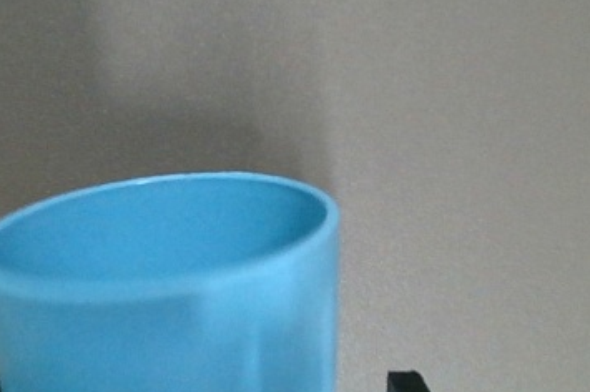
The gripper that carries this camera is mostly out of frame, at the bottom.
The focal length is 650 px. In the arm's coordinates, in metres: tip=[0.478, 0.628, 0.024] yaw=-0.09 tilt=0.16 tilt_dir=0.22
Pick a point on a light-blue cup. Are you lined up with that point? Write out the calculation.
Light-blue cup: at (162, 308)
Where the gripper would land: (199, 386)
Gap right in the picture ≈ -0.011 m
Gap up in the picture ≈ 0.037 m
Picture right, in the arm's axes = (cos(yaw), sin(yaw)) = (cos(-0.09), sin(-0.09)) = (0.996, -0.090)
Picture up, in the arm's axes = (-sin(yaw), cos(yaw)) = (0.090, 0.996)
Move = gap right · picture right + gap up · picture up = -0.011 · (0.996, -0.090) + 0.037 · (0.090, 0.996) = (-0.008, 0.038) m
Goal = tip + move = (0.478, 0.628) + (-0.008, 0.038) = (0.470, 0.666) m
Length of the move = √((-0.008)² + 0.038²) = 0.039 m
Lined up (within 0.02 m)? 0.039 ≥ 0.02, so no
